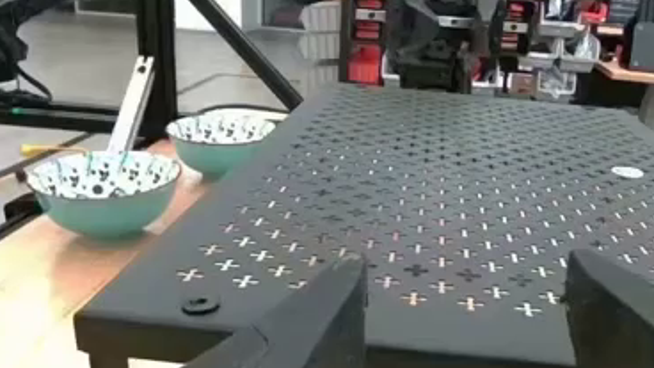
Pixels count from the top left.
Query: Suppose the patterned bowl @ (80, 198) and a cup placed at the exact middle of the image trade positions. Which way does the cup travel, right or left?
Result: left
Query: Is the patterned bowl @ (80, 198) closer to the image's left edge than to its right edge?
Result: yes
